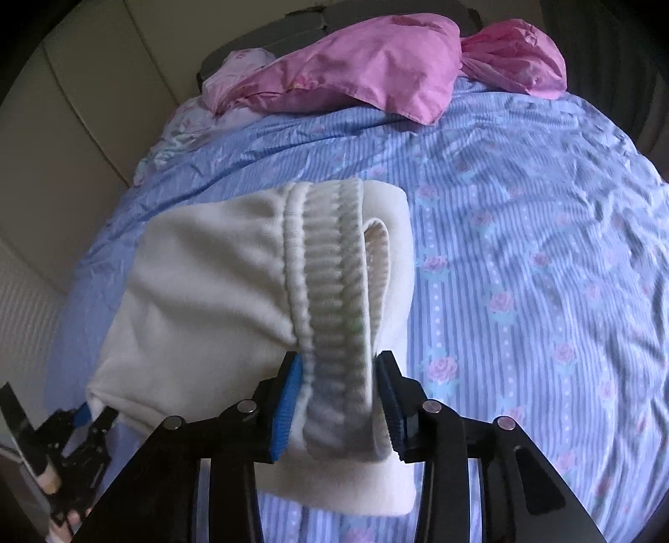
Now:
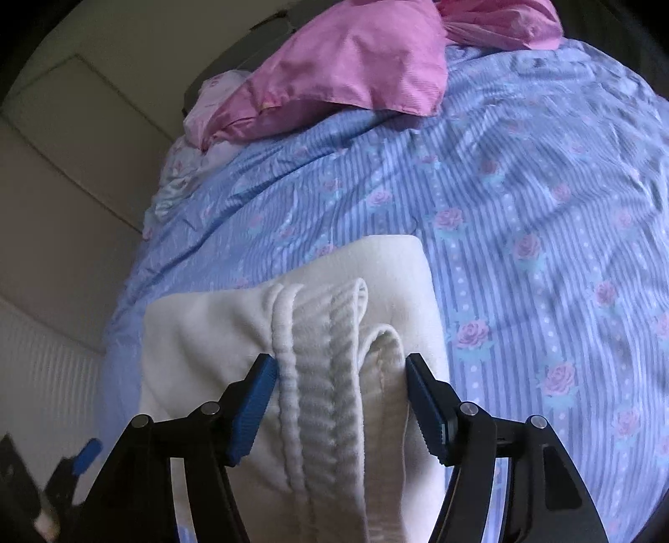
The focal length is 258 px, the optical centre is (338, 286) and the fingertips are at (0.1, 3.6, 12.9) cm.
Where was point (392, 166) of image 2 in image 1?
[391, 154]
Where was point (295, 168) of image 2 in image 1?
[309, 141]
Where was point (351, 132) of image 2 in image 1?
[362, 124]
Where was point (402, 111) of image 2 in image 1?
[408, 117]
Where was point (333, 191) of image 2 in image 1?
[341, 161]
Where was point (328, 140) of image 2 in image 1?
[342, 126]
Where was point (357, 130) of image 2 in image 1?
[368, 124]
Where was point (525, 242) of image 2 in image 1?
[481, 215]
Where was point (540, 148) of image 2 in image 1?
[507, 163]
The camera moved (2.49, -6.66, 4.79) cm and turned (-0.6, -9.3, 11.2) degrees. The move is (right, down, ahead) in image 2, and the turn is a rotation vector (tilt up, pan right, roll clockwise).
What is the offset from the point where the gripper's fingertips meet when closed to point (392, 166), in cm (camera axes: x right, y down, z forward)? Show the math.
Same point in image 1: (391, 154)
Lens distortion: too large to triangulate
Depth ≈ 22.6 cm
Right of the camera ≈ 5.2 cm
Down from the camera ≈ -11.6 cm
Offset = (right, down, depth) - fingertips = (5.2, -11.6, 22.6) - (0.1, 3.6, 12.9) = (5.1, -15.2, 9.7) cm
If I closed now, would that point be between the fingertips? no
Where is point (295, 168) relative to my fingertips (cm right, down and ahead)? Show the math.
Same point in image 1: (309, 141)
Lens distortion: too large to triangulate
Depth ≈ 30.5 cm
Right of the camera ≈ -5.6 cm
Down from the camera ≈ -15.3 cm
Offset = (right, down, depth) - fingertips = (-5.6, -15.3, 30.5) - (0.1, 3.6, 12.9) = (-5.7, -18.9, 17.6) cm
If I closed now, would that point be between the fingertips? no
